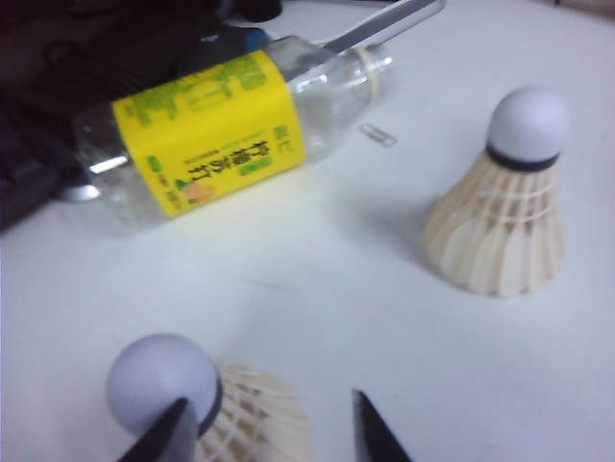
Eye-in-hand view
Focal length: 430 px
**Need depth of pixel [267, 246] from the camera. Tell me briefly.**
Roughly 228 mm from the viewpoint.

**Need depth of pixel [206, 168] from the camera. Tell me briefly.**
Roughly 222 mm from the viewpoint.

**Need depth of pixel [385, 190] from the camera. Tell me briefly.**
Roughly 242 mm from the viewpoint.

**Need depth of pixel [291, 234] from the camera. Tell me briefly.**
Roughly 232 mm from the viewpoint.

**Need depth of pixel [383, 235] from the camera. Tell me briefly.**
Roughly 224 mm from the viewpoint.

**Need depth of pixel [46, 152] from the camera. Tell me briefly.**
Roughly 255 mm from the viewpoint.

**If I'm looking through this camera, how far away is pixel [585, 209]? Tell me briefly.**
Approximately 219 mm.

